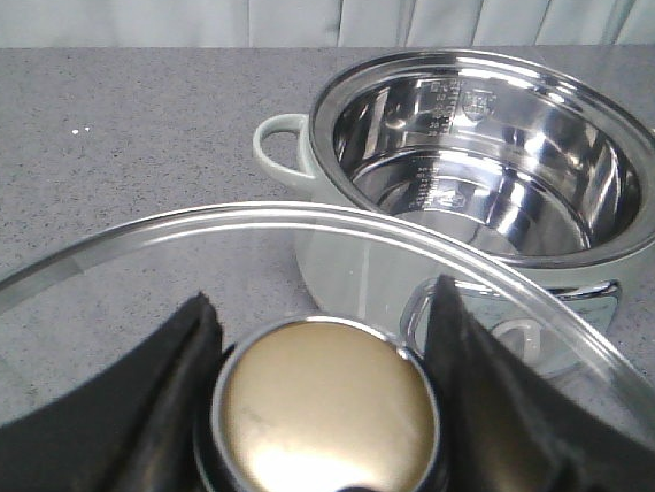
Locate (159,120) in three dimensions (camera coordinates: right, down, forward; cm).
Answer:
(-17.6, -13.2, 58.8)

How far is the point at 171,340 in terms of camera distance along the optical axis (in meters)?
0.097

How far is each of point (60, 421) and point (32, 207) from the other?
0.463 metres

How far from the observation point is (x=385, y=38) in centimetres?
73.5

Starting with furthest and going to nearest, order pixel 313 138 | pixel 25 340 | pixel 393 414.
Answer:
pixel 25 340, pixel 313 138, pixel 393 414

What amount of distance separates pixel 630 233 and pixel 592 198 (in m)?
0.104

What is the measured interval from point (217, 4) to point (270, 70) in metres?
0.099

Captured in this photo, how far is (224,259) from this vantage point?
433 millimetres

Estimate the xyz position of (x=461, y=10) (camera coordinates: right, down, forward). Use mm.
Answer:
(178, -312, 733)

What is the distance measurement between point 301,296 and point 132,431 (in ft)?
1.131

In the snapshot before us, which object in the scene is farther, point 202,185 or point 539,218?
point 202,185

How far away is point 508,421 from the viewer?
0.274 ft

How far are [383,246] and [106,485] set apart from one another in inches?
5.81

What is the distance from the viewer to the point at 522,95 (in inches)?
17.30

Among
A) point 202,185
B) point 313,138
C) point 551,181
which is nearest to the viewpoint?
point 313,138

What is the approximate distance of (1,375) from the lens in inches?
14.12

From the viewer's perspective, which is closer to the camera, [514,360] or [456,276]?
[514,360]

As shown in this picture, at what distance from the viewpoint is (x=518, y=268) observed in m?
0.287

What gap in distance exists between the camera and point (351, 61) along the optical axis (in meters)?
0.708

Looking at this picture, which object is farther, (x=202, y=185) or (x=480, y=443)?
(x=202, y=185)

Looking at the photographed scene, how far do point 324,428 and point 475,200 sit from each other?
1.365 ft

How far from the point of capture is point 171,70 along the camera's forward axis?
661 mm

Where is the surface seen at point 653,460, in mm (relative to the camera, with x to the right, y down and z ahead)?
(40, 26, 70)
